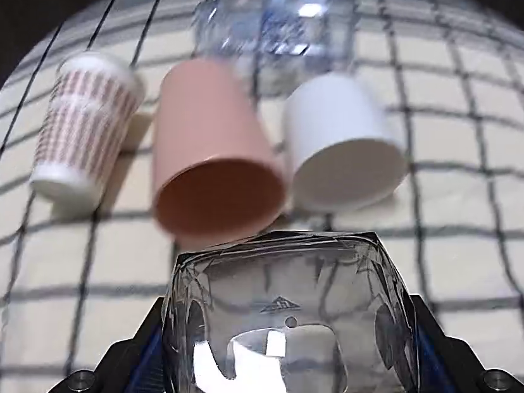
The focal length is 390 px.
The real-world width of the white cup seen at x=343, y=152 is close to 5.7 cm.
Out of the cloth seen at x=498, y=226 and the white cup seen at x=343, y=152, closest to the camera is the white cup.
A ruler laid along the white cup seen at x=343, y=152 would read about 8.3 cm.
The distance from the pink cup seen at x=217, y=205 to the white cup seen at x=343, y=152 is 8.2 cm.
